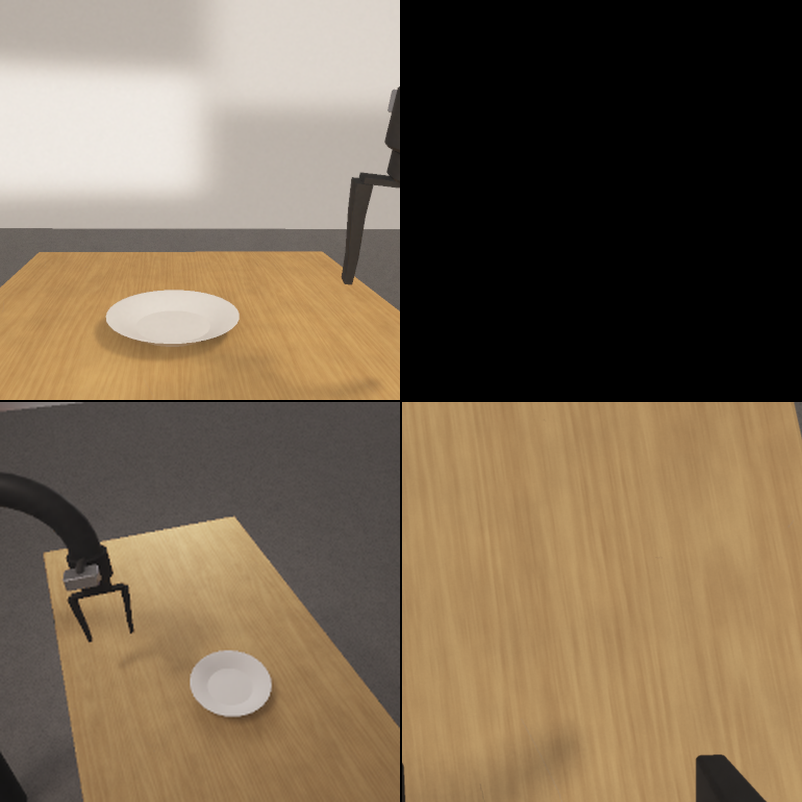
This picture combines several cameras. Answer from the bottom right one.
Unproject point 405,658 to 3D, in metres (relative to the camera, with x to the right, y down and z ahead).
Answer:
(-0.088, 0.026, 0.271)

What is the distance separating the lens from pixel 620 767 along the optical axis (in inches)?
10.18

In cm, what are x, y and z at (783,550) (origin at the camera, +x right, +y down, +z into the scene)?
(7.8, -2.2, 26.4)

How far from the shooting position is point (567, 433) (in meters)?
0.28

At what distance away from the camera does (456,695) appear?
26.7 centimetres

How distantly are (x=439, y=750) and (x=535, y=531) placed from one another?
10.6cm

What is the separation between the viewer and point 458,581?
27.3 centimetres

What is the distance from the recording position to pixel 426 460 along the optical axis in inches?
11.06

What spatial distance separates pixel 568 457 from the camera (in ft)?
0.91

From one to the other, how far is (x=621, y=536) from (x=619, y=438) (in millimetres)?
45

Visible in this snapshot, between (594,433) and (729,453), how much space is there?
0.200ft

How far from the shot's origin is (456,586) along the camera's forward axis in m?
0.27

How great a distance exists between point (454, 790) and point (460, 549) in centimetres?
10.7

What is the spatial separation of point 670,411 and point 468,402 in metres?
0.09

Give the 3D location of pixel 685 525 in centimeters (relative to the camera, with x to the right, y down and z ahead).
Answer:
(3.7, -3.4, 26.8)

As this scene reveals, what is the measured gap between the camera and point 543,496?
0.901 feet

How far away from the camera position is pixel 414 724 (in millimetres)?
267

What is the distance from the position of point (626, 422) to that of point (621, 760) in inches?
5.91
